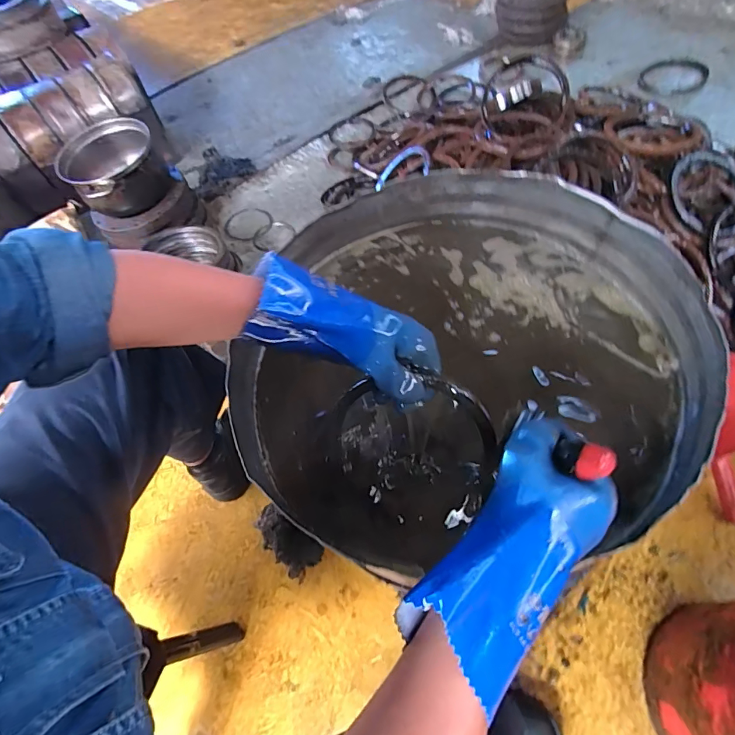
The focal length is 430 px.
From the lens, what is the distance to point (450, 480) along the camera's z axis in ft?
1.65

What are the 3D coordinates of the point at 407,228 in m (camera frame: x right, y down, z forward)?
(0.068, -0.236, 0.722)

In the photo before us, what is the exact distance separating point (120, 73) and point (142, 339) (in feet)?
4.60

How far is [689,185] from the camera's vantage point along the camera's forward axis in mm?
945

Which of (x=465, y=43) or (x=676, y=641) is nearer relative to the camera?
(x=676, y=641)

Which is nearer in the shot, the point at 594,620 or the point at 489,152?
the point at 594,620

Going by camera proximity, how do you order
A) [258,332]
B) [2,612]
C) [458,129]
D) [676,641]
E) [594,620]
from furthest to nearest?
[458,129]
[594,620]
[676,641]
[258,332]
[2,612]

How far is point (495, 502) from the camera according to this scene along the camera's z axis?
29.3 centimetres

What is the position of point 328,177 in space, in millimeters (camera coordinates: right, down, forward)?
(-114, -556, 1243)

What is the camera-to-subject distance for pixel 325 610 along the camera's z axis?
0.71 m

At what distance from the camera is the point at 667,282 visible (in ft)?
1.81

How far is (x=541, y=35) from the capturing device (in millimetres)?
1584

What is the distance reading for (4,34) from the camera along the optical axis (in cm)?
137.4

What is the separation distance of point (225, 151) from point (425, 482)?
137.1 cm

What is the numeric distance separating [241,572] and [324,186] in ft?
3.31

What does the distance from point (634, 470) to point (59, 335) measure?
1.908ft

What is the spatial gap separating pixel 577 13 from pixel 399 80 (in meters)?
0.90

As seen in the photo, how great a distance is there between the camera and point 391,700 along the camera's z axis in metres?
0.25

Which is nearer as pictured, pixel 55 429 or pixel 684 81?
pixel 55 429

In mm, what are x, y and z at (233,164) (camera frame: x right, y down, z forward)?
(-419, -637, 1334)

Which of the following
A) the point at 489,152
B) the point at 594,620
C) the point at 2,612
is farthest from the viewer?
the point at 489,152

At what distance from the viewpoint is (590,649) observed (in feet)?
2.12

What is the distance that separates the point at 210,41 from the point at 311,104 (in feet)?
2.68
